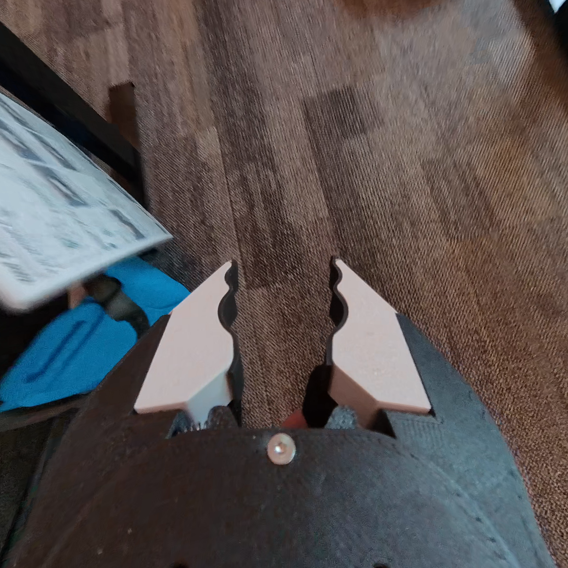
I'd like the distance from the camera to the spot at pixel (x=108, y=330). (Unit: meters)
0.42 m

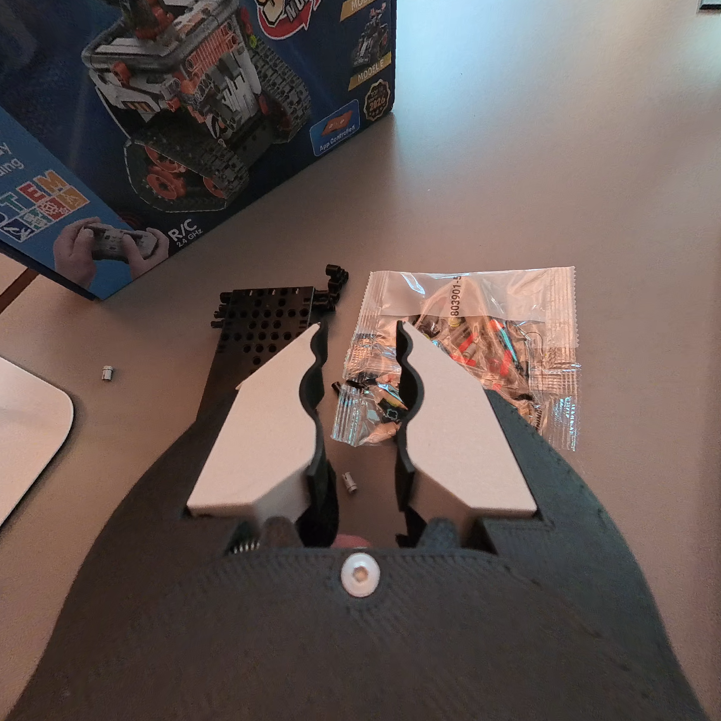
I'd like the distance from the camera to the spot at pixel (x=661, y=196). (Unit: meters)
0.21 m

